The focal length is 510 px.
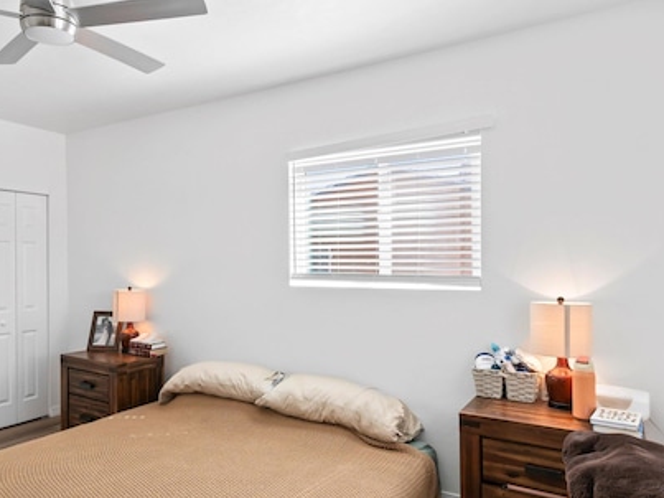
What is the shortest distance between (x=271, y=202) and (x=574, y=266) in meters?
1.78

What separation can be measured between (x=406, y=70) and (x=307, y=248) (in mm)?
1205

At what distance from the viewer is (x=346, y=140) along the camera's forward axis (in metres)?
3.17

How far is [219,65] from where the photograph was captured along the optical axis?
295cm

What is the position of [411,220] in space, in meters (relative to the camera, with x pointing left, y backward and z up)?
(-0.43, -3.03, 0.16)

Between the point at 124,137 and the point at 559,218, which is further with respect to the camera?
the point at 124,137

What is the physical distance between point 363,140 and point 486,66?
2.43 ft

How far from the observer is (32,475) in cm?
199

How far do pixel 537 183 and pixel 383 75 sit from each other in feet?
3.46

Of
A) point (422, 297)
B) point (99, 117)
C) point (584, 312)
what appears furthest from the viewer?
point (99, 117)

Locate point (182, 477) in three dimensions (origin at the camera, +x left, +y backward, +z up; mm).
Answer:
(640, -2079, -973)

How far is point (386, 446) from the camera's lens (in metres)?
2.57

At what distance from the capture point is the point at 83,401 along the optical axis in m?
3.43

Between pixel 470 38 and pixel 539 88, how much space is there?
44 centimetres

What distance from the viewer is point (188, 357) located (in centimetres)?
369

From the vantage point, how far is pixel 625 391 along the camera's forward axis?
8.09 ft

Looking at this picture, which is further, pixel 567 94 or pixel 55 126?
pixel 55 126

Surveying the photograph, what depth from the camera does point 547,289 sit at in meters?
2.69

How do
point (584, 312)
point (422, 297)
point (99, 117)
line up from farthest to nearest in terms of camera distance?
1. point (99, 117)
2. point (422, 297)
3. point (584, 312)

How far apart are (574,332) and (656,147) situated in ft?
2.92

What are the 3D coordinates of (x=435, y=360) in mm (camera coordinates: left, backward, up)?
(-552, -2910, -613)

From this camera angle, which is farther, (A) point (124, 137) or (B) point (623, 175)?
(A) point (124, 137)

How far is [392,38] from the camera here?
9.03 feet
